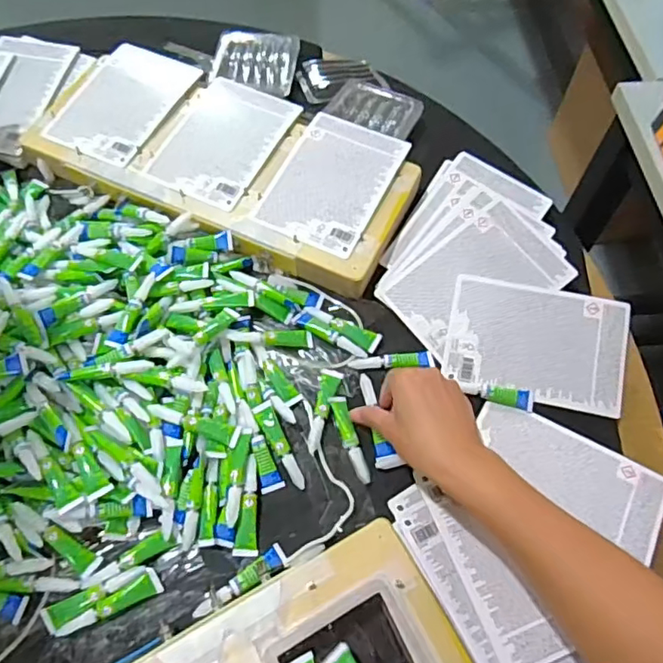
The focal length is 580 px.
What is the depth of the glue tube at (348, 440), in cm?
52.5
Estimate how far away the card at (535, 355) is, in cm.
56.4
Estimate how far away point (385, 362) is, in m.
0.552
